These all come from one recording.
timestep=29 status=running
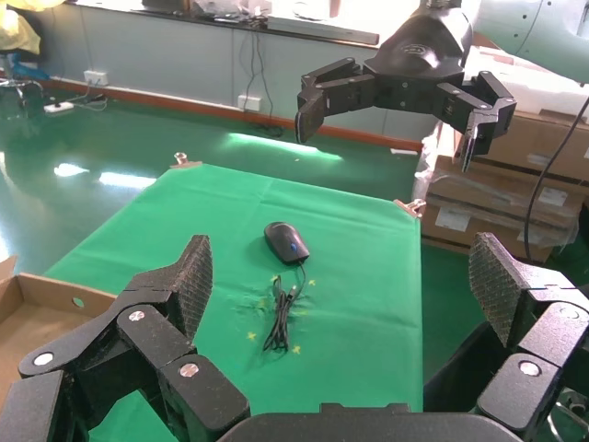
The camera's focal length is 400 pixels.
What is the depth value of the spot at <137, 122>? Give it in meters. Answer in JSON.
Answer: {"estimate_m": 3.06}
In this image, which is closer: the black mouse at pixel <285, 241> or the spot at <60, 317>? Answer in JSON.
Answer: {"estimate": "spot at <60, 317>"}
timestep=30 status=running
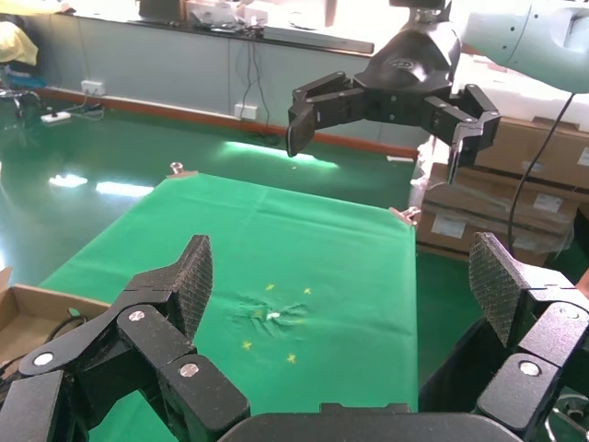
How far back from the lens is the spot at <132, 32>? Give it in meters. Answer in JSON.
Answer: {"estimate_m": 3.05}
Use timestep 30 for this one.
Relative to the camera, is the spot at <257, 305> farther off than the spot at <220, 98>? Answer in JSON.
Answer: {"estimate": false}
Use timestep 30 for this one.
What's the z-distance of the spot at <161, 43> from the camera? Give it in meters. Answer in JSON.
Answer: {"estimate_m": 3.04}
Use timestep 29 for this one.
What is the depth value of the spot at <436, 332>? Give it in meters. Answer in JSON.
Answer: {"estimate_m": 1.55}
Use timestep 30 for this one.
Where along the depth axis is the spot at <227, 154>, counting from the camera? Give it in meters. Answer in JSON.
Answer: {"estimate_m": 2.83}
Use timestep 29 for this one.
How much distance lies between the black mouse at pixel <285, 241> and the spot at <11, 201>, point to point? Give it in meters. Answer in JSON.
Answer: {"estimate_m": 2.01}
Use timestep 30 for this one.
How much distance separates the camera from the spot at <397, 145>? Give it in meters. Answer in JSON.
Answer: {"estimate_m": 3.04}
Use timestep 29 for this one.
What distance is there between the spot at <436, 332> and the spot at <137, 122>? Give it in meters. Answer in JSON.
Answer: {"estimate_m": 2.58}
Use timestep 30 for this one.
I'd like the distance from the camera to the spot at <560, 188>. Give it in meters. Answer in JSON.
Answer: {"estimate_m": 1.65}
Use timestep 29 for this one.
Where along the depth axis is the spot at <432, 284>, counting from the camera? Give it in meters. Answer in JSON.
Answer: {"estimate_m": 1.77}
